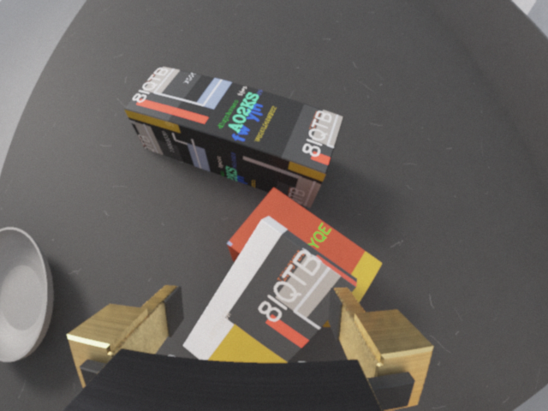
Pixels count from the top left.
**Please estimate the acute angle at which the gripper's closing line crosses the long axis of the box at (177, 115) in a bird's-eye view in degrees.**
20

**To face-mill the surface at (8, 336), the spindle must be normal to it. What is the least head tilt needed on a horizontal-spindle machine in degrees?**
63

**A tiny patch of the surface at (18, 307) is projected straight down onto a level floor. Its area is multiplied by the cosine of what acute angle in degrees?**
0

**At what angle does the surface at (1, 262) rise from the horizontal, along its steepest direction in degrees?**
29

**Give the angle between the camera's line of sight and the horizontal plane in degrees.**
67

